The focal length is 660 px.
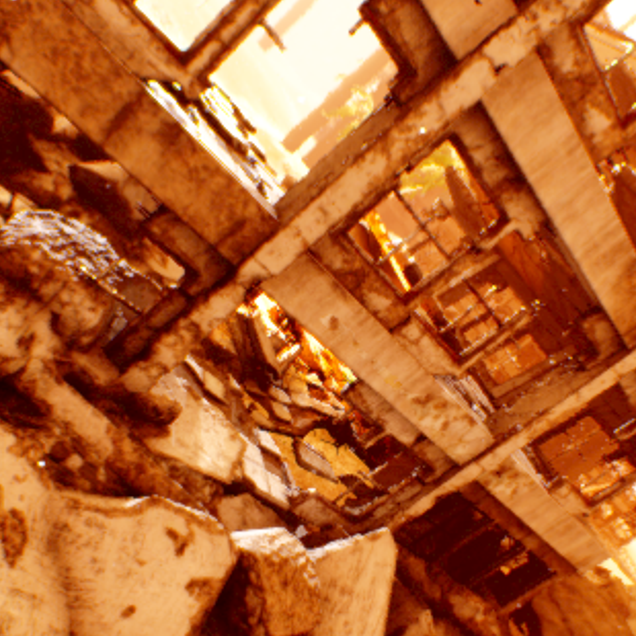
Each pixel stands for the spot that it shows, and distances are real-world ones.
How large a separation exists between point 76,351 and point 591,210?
20.2 ft

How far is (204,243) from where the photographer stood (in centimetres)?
728

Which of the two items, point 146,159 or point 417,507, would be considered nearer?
point 146,159

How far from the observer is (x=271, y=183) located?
28.1 ft

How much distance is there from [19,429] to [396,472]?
9639 mm

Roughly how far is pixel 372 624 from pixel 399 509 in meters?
2.12

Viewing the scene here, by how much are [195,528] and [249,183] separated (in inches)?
148

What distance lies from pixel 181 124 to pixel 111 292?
2005 mm

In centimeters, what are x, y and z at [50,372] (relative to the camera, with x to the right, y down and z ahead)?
(-280, 63, 707)

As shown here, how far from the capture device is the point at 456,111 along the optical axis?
6910 mm

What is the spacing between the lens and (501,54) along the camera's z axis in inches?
264

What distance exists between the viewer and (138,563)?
6504 millimetres

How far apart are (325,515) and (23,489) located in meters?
5.21

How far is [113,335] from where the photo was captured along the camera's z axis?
26.6 ft

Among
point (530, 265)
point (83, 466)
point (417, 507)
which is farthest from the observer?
point (530, 265)

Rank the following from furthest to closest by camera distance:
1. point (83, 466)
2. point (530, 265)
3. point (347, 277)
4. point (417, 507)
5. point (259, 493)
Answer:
point (530, 265), point (417, 507), point (259, 493), point (347, 277), point (83, 466)

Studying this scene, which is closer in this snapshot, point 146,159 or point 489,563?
point 146,159

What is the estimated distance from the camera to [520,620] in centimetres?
1522

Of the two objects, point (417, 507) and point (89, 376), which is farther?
point (417, 507)

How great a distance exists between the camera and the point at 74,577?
6140 millimetres

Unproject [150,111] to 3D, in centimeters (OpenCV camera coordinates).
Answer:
(-149, -178, 641)

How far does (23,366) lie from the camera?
6.87 metres

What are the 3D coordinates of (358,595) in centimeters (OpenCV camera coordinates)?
(56, 388, 859)
